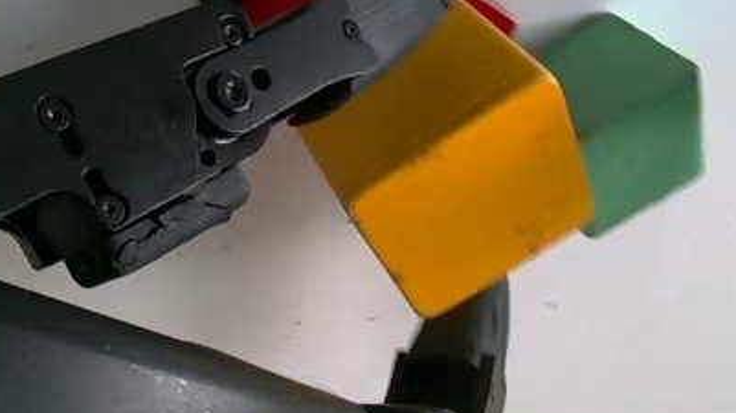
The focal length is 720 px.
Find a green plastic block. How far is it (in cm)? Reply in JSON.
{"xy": [634, 92], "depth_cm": 20.5}
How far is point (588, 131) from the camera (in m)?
0.202
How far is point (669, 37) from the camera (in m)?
0.249
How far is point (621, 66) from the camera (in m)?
0.213
